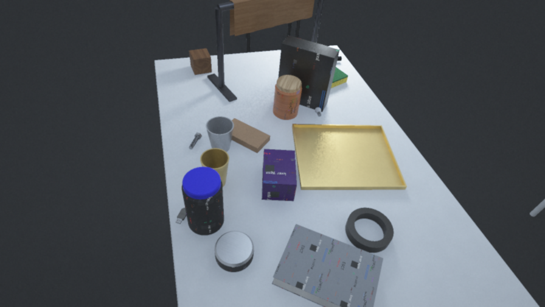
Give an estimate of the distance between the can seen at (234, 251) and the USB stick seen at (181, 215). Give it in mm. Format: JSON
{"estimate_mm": 169}
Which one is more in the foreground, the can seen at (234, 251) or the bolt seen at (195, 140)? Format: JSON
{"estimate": "can"}
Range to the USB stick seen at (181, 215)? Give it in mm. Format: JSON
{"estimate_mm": 824}
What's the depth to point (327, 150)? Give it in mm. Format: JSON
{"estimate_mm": 1020}
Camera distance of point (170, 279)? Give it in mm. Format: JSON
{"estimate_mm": 1557}
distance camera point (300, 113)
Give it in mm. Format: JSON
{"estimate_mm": 1133}
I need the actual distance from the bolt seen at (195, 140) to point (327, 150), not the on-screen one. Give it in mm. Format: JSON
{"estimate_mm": 384}
